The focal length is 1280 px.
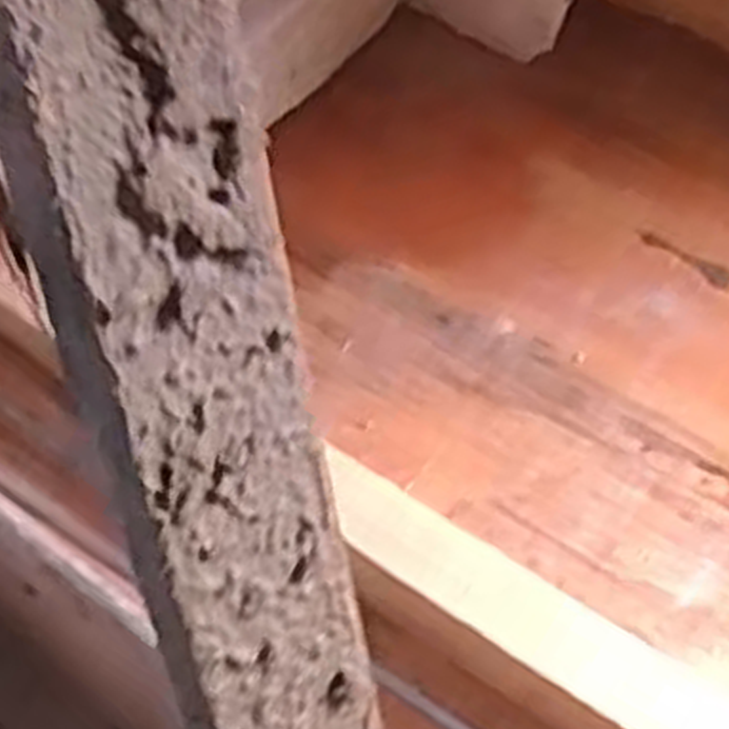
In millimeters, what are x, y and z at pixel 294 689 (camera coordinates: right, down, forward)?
(-20, 95, 367)

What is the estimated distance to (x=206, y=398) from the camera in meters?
0.318

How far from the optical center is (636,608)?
58.2 cm

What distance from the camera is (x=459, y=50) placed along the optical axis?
0.791m

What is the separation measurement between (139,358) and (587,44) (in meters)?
0.571

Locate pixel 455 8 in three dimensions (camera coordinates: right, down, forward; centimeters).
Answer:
(5.1, -20.6, 77.2)

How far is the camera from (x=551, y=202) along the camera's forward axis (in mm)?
727

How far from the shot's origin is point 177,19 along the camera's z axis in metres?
0.280

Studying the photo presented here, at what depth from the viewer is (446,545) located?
21.02 inches

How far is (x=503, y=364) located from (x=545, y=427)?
0.042 m

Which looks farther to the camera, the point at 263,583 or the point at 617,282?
the point at 617,282

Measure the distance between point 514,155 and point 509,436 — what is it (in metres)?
0.195

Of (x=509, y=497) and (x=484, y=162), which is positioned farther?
(x=484, y=162)

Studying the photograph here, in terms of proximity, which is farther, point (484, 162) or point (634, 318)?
point (484, 162)

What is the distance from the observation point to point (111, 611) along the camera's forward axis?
51.1 cm

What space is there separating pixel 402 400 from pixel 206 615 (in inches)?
12.21

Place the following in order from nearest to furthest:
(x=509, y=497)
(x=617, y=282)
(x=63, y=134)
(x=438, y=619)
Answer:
1. (x=63, y=134)
2. (x=438, y=619)
3. (x=509, y=497)
4. (x=617, y=282)

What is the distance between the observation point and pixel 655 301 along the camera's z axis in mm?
679

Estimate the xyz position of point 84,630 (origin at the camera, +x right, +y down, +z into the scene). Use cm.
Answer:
(-12.3, 11.7, 54.9)

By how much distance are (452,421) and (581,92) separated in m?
0.251

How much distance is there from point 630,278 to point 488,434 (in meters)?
0.125

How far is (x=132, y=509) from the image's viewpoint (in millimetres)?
319

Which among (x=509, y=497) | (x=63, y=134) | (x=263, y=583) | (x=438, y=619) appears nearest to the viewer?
(x=63, y=134)
